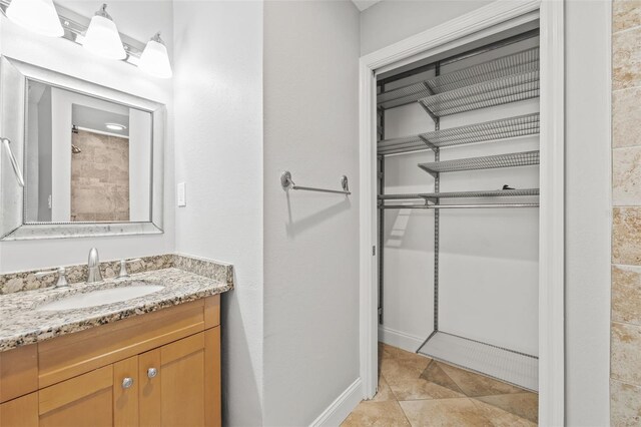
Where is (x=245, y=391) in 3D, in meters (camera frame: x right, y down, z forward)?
(-0.32, 0.77, 1.21)

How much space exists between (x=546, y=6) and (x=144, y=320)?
6.38 ft

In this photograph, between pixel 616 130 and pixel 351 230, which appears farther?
pixel 351 230

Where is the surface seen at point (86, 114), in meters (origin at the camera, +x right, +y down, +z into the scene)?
(-1.10, -0.46, 1.31)

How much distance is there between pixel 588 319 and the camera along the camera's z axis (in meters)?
1.07

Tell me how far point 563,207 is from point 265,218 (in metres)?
1.18

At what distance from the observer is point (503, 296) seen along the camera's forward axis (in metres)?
1.90

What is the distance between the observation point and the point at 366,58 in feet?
5.39

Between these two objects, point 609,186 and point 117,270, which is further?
point 117,270

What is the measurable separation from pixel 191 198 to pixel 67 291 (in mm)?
627

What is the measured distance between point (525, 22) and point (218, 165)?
151 centimetres

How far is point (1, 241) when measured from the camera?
1100 mm

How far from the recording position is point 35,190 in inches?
46.3

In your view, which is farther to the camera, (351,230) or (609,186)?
(351,230)

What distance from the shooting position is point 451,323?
2.11 metres

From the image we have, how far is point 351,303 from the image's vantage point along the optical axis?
1.63m

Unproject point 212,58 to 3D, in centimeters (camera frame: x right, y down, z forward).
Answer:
(-52, -74, 135)

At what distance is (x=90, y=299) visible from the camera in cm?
119

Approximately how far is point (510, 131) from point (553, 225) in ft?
2.99

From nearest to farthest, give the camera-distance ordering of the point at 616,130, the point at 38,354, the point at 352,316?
the point at 38,354, the point at 616,130, the point at 352,316

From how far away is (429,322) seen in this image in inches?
86.7

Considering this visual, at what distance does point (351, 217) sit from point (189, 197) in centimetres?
89

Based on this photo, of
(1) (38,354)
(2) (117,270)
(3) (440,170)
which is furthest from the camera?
(3) (440,170)
